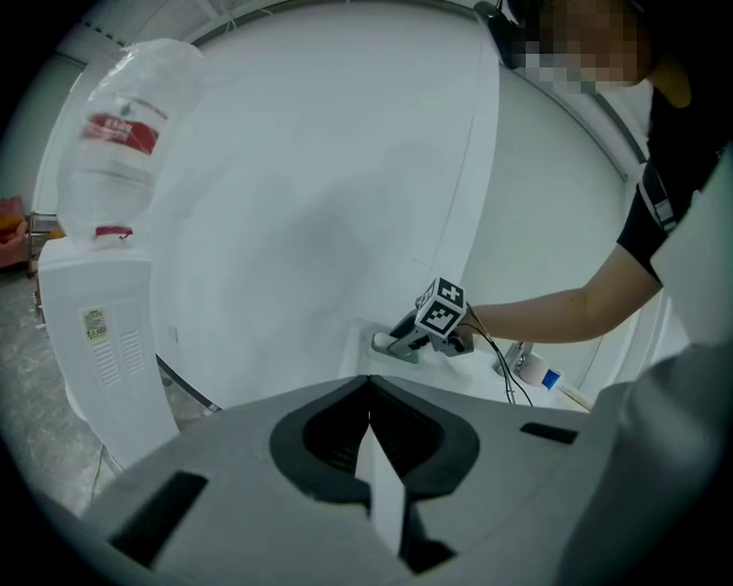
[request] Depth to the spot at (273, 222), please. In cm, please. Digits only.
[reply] 47.4
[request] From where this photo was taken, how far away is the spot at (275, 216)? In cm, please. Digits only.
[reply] 47.1
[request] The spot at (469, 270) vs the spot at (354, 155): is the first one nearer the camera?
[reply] no
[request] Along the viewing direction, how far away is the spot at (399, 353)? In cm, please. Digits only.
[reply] 37.8
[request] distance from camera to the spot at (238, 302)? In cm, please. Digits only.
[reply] 51.9
